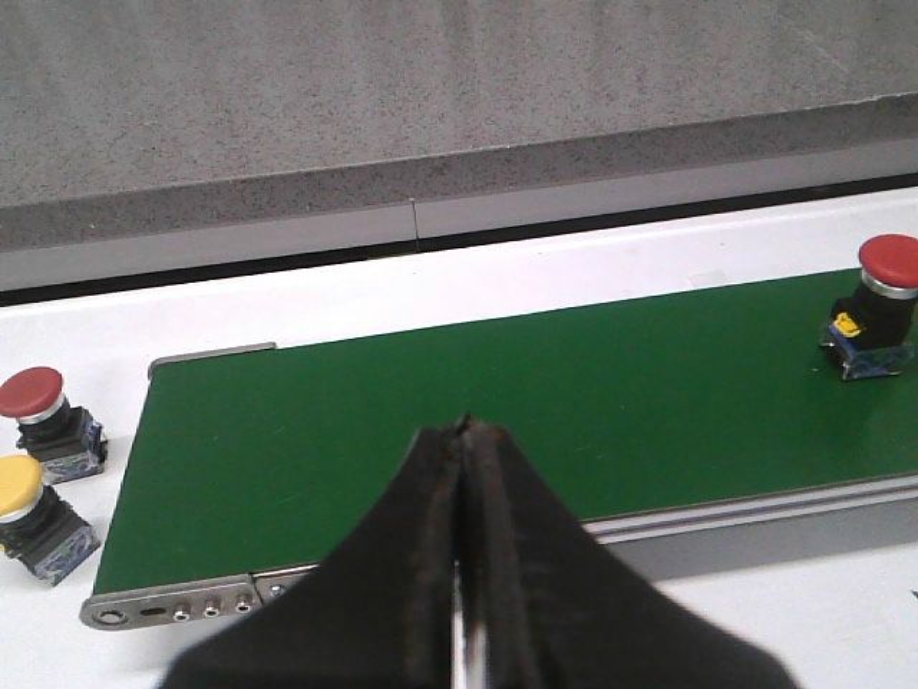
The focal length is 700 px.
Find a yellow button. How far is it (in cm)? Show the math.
Pixel: (20, 470)
Endpoints: (21, 455), (21, 508)
Size in the image = 508 - 455 = 53 px
Physical size: about 3.0 cm
Distance from the camera = focal length * physical size / size in the image = 700 * 3.0 / 53 = 39.6 cm
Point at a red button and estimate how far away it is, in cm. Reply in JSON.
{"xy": [30, 394], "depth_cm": 41.6}
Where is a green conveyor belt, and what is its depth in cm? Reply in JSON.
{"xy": [693, 398], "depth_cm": 38.6}
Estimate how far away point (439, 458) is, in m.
0.10
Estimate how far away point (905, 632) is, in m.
0.35
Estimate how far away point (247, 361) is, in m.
0.43
